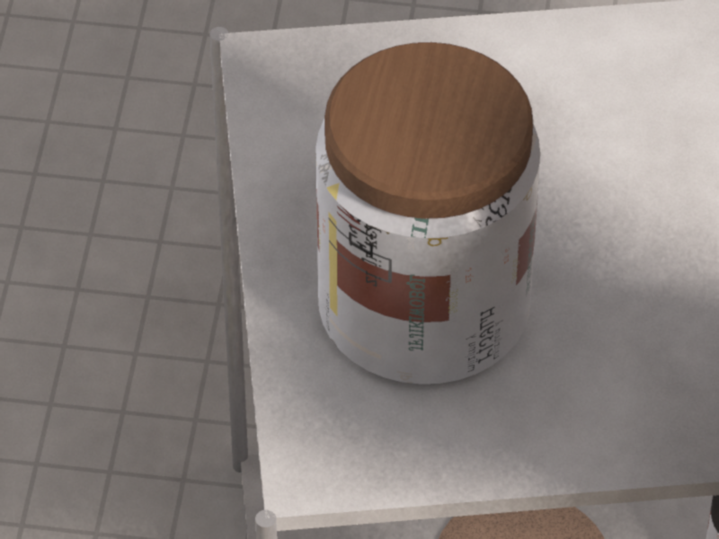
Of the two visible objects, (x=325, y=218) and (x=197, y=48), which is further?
(x=197, y=48)

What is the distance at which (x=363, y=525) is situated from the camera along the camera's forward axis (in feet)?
5.368

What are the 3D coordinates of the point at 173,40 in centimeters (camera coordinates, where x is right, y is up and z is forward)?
(-10.4, 12.8, 185.0)

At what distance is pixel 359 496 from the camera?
126.6 cm

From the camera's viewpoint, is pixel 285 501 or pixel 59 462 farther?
pixel 59 462

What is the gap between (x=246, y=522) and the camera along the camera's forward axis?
1637 millimetres

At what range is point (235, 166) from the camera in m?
1.369

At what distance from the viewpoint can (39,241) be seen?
5.775 feet

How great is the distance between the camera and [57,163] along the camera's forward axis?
1794mm

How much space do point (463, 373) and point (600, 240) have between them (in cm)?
9.5

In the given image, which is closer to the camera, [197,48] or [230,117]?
[230,117]

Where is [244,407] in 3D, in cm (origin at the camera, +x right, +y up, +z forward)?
(-5.7, -6.8, 162.6)

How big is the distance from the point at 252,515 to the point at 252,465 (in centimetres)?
3.0

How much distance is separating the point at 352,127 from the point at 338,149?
1.2 centimetres

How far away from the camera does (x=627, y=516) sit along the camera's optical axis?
1.639 m

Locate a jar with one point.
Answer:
(426, 212)

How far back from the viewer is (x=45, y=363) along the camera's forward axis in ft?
5.609

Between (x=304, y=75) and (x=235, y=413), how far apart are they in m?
0.277
